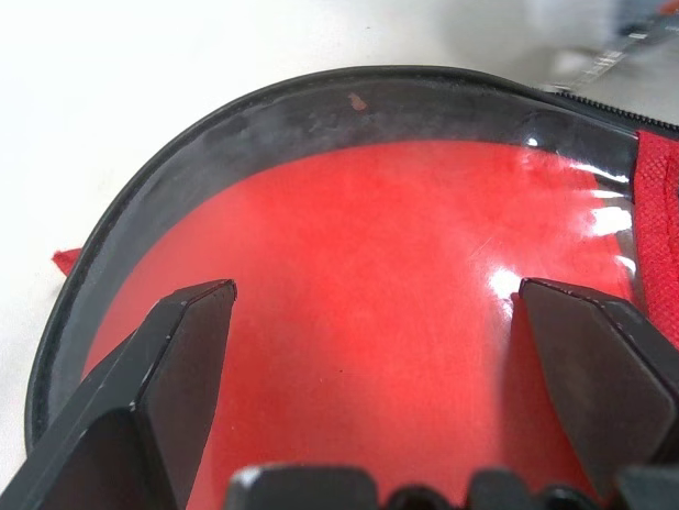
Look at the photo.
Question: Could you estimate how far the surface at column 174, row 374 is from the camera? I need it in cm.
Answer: 7 cm

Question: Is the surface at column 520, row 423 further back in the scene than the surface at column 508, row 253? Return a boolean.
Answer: False

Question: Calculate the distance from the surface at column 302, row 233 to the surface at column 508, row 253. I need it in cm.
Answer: 6 cm

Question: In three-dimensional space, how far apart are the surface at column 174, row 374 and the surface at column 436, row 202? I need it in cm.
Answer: 8 cm

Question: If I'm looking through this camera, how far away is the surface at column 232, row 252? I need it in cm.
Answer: 13 cm

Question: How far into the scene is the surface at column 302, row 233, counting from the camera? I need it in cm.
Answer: 13 cm

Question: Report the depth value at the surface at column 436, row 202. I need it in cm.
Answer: 12 cm

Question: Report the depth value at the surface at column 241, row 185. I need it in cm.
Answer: 14 cm

